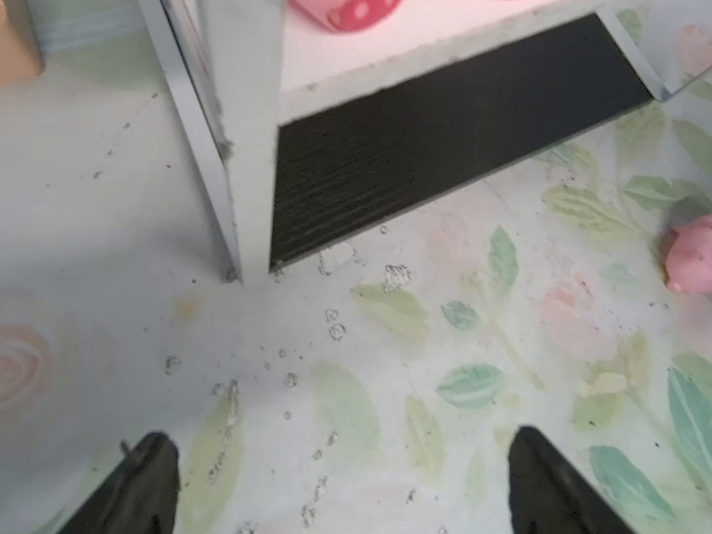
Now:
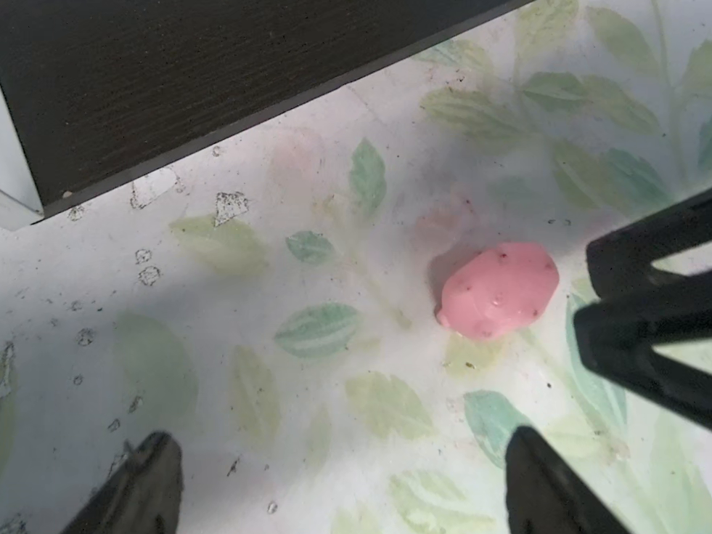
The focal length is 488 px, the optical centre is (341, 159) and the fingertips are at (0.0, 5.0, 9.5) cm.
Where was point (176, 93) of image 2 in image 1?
[356, 181]
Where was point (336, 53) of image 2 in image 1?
[478, 153]
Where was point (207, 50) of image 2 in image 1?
[378, 147]
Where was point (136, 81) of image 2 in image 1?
[325, 170]
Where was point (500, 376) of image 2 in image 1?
[617, 434]
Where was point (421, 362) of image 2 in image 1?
[553, 417]
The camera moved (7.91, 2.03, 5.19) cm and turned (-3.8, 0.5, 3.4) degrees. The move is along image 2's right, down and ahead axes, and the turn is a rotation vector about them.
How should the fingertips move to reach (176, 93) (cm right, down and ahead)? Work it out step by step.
In image 1: (356, 181)
Lens distortion: small
With the camera's turn undone = (356, 181) rotated by (3.8, -0.5, -3.4) degrees = (352, 148)
Parallax in x = 352 - 176 = 176 px
Pixels from centre = 352 - 341 = 11 px
Depth = (focal length * move right - pixels from centre * move ahead) / parallax = (488 * 7.91 - 11 * 5.19) / 176 = (3860.08 - 57.09) / 176 = 3802.99 / 176 = 21.6 cm
Right of the camera = (x - centre x) * depth / focal length = (176 - 341) * 21.6 / 488 = -7.3 cm
Down from the camera = (y - centre y) * depth / focal length = (93 - 159) * 21.6 / 488 = -2.9 cm
Offset = (right, down, depth) - fingertips = (-7.3, -2.9, 21.6) - (0.0, 5.0, 9.5) = (-7.3, -7.9, 12.1) cm
Is that point where the fingertips would close? no
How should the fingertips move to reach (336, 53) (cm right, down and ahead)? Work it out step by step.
In image 1: (478, 153)
Lens distortion: small
With the camera's turn undone = (478, 153) rotated by (3.8, -0.5, -3.4) degrees = (472, 113)
Parallax in x = 472 - 336 = 136 px
Pixels from centre = 472 - 341 = 131 px
Depth = (focal length * move right - pixels from centre * move ahead) / parallax = (488 * 7.91 - 131 * 5.19) / 136 = (3860.08 - 679.89) / 136 = 3180.19 / 136 = 23.4 cm
Right of the camera: about -0.2 cm
Down from the camera: about -4.8 cm
Offset = (right, down, depth) - fingertips = (-0.2, -4.8, 23.4) - (0.0, 5.0, 9.5) = (-0.2, -9.8, 13.9) cm
Is that point where the fingertips would close? no
